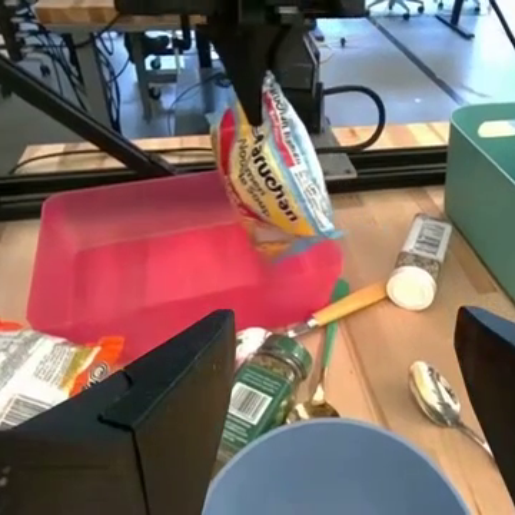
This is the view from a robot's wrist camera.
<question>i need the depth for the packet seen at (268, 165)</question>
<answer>About 0.34m from the camera.</answer>
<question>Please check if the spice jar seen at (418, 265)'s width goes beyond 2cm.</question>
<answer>Yes</answer>
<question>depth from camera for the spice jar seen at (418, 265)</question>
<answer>0.44m, roughly.</answer>
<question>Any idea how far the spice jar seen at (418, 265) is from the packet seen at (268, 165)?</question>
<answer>That's roughly 0.18m.</answer>
